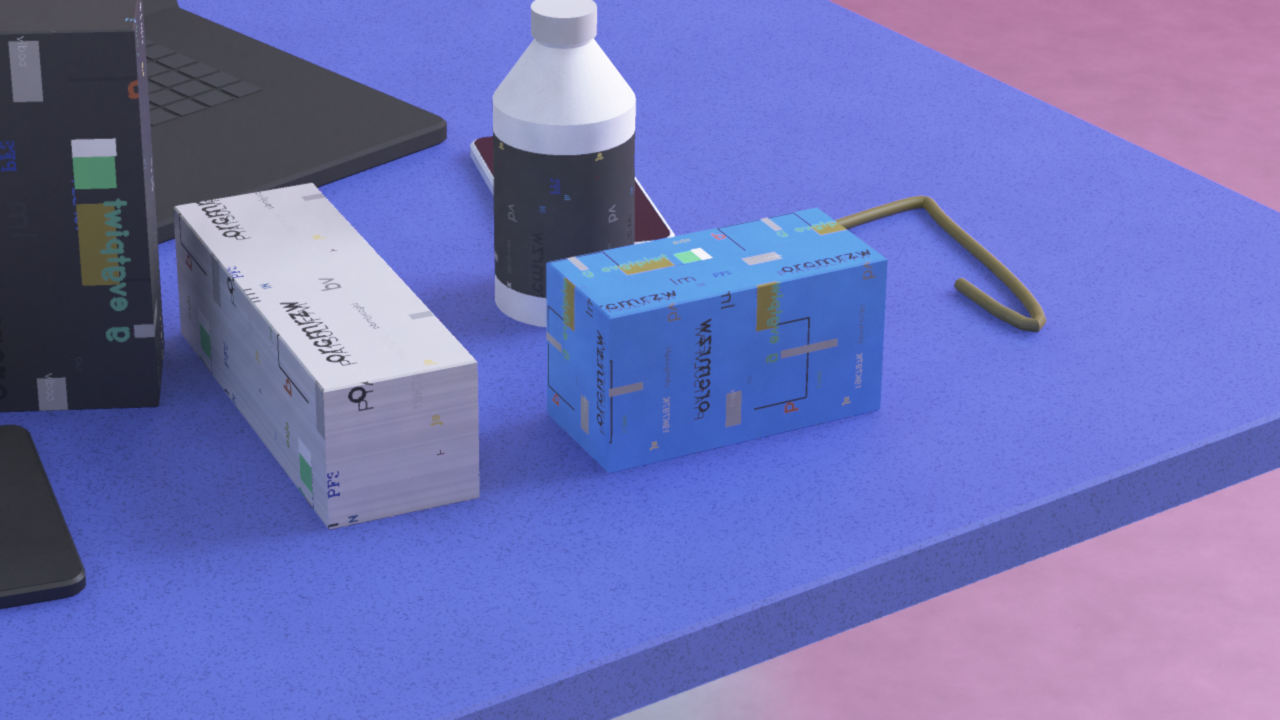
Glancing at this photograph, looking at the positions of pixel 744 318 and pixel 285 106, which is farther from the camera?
pixel 285 106

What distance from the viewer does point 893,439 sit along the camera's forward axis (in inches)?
54.95

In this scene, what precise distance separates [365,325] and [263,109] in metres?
0.381

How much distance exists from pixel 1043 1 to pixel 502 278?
8.518 feet

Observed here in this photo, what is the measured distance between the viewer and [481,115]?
1.723 metres

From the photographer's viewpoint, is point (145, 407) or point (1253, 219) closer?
point (145, 407)

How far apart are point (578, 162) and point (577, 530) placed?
20.8 cm

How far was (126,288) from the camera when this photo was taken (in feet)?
4.554

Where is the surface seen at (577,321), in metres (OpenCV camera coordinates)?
(-0.027, -0.016, 1.362)

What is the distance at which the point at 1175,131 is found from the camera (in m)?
3.623

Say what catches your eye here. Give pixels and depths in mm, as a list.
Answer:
- box (328,355): 1318 mm

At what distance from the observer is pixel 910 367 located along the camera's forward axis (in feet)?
4.784

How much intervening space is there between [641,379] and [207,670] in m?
0.238

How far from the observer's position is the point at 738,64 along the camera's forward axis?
179.3 centimetres

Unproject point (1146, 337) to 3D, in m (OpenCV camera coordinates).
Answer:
(0.236, -0.010, 1.488)

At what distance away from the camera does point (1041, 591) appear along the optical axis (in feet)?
8.897

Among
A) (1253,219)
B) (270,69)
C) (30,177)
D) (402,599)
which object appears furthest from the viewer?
(270,69)

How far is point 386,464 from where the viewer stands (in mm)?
1318
